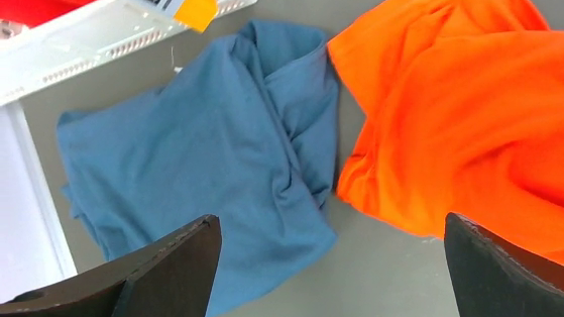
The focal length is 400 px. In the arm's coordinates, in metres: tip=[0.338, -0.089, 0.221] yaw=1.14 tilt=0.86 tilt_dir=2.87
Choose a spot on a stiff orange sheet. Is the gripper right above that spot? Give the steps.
Stiff orange sheet: pixel (451, 139)
Where the gripper would land: (372, 191)
Gap right in the image: about 0.060 m
Gap up in the image: about 0.041 m
Image right, in the arm's axes = (cos(yaw), sin(yaw)) = (cos(1.14), sin(1.14)) = (0.418, 0.909)
Image up, in the arm's axes = (-sin(yaw), cos(yaw)) = (-0.909, 0.418)
Move = gap right * image right + gap up * image up = 0.060 * (0.418, 0.909) + 0.041 * (-0.909, 0.418) = (-0.012, 0.072) m
Target = tip + move = (0.338, -0.089) + (-0.012, 0.072) = (0.326, -0.017) m
Distance to move = sqrt((-0.012)^2 + 0.072^2) = 0.073 m
Lined up (within 0.02 m)? 0.073 >= 0.02, so no
